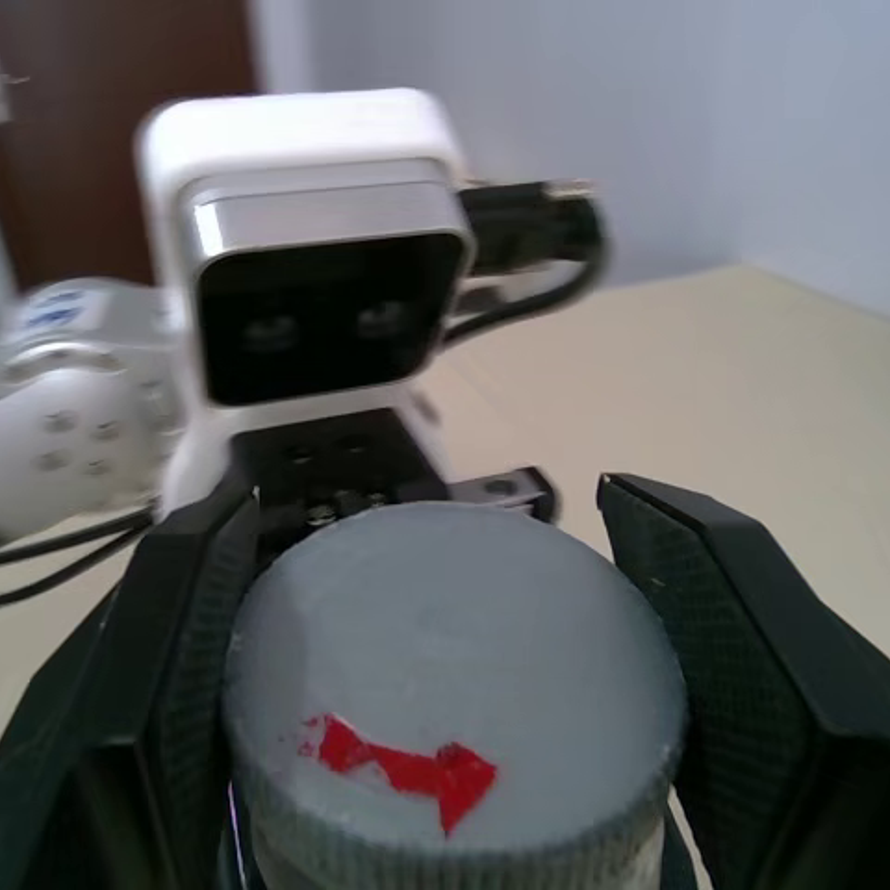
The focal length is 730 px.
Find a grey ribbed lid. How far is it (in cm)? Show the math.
Position in the image: (432, 625)
Edge pixels: (225, 697), (683, 697)
Size in pixels = 683 - 225 = 458 px
Physical size ~ 4.5 cm
Distance = focal length * physical size / size in pixels = 730 * 4.5 / 458 = 7.2 cm
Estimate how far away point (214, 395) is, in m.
0.135
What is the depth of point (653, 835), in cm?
6.7
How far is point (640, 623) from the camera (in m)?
0.079
